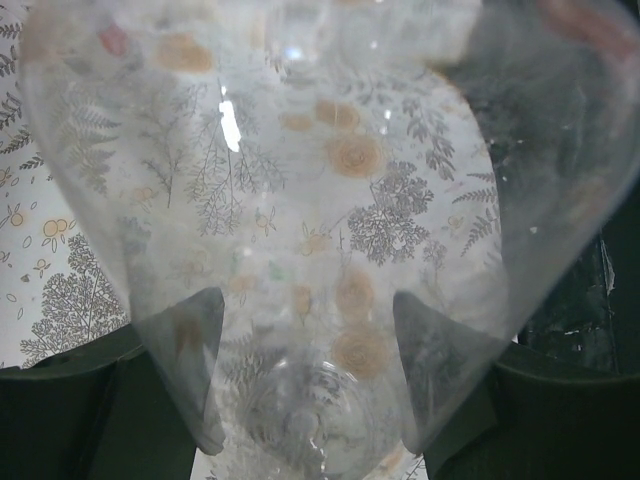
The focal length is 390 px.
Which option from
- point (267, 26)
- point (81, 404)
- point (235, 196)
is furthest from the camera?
point (267, 26)

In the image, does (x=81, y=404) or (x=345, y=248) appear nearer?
(x=81, y=404)

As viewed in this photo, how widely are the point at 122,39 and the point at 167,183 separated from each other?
11.2 centimetres

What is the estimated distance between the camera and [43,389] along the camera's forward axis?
53 mm

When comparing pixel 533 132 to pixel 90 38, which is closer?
pixel 90 38

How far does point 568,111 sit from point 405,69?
13.0 centimetres

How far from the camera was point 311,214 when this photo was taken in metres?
0.258

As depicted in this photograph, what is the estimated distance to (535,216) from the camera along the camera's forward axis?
0.282 meters

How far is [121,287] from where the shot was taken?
0.879 ft

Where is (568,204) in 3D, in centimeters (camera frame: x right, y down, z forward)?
(19.1, -2.9, 28.9)

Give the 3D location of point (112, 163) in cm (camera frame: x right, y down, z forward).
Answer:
(-13.6, -5.5, 26.5)

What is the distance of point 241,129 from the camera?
0.868ft

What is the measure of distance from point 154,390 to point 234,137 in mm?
205

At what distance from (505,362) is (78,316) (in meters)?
0.274

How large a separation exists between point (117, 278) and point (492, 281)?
0.257m

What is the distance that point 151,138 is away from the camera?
0.881 ft

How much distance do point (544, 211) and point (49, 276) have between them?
1.160 ft

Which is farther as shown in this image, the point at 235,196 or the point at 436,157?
the point at 436,157

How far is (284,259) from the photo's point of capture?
0.822 feet

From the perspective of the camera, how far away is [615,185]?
11.55 inches

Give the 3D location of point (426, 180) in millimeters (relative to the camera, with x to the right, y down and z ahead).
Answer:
(80, -44, 276)

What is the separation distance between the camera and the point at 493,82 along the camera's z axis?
294 millimetres

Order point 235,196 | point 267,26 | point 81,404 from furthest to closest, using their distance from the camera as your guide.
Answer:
point 267,26
point 235,196
point 81,404
